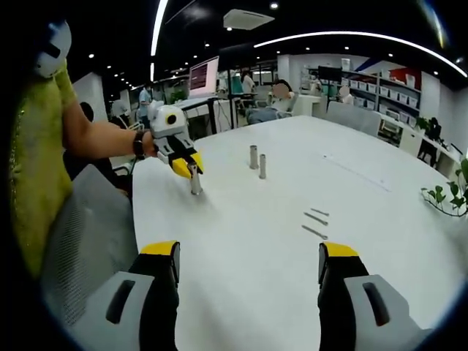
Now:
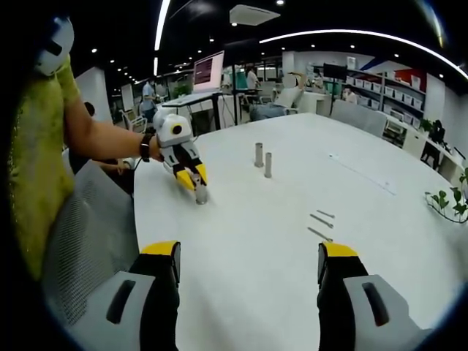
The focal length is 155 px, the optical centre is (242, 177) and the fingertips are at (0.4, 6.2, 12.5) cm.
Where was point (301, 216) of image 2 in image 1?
[295, 215]
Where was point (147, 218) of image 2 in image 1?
[146, 219]
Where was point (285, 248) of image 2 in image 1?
[280, 246]
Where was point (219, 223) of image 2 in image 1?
[216, 223]
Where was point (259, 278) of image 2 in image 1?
[255, 276]
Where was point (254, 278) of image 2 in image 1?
[251, 277]
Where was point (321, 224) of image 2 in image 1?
[315, 222]
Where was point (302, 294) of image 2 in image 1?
[300, 294]
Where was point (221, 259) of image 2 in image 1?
[219, 258]
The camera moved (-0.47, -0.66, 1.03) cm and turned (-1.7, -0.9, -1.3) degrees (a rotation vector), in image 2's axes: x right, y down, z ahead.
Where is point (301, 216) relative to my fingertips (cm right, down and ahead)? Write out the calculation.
Same point in image 1: (295, 215)
Lens distortion: small
Without the rotation = (295, 215) rotated by (1.7, 0.9, 1.3) degrees = (297, 212)
Disparity in x = 297 - 301 = -4 px, too small to triangulate
Estimated depth ≈ 27.3 cm
Right of the camera ≈ 11.1 cm
Down from the camera ≈ 7.4 cm
Offset = (right, down, depth) - fingertips = (11.1, 7.4, 27.3) - (0.4, 6.2, 12.5) = (10.7, 1.2, 14.8) cm
Between the fingers? no
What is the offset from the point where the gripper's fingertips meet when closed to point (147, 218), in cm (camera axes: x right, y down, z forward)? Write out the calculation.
Same point in image 1: (146, 219)
Lens distortion: too large to triangulate
Estimated depth ≈ 28.0 cm
Right of the camera ≈ -20.6 cm
Down from the camera ≈ 8.9 cm
Offset = (right, down, depth) - fingertips = (-20.6, 8.9, 28.0) - (0.4, 6.2, 12.5) = (-21.0, 2.7, 15.5) cm
Between the fingers? no
